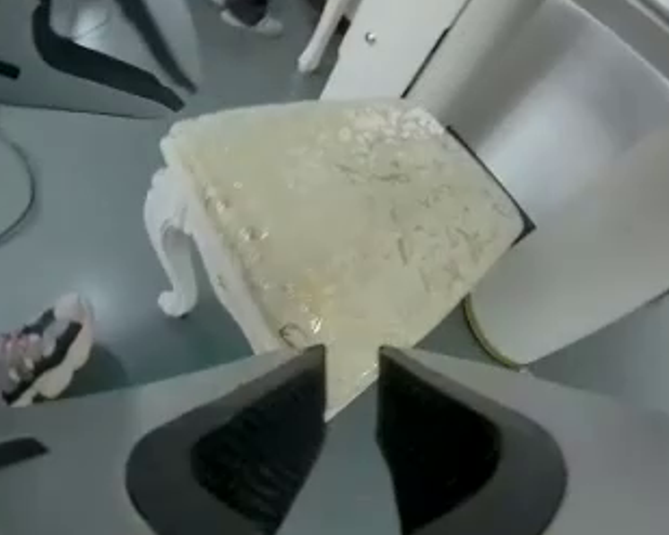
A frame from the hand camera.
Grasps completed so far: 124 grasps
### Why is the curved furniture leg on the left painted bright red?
It isn't red; it's white.

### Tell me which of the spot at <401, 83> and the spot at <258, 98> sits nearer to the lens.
The spot at <401, 83> is the nearer one.

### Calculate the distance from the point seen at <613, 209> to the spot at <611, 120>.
53.1 cm

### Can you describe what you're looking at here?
A gripper's two dark jaws are pointed at a small, worn, cream-topped piece of furniture with a curved white leg, with a shoe on the grey floor to the left and large pale objects on the right.

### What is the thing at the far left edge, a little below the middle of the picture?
It is a shoe with pink, black and cream colouring.

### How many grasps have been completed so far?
So far, 124 grasps have been completed.

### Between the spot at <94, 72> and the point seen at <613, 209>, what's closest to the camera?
Closer: the spot at <94, 72>

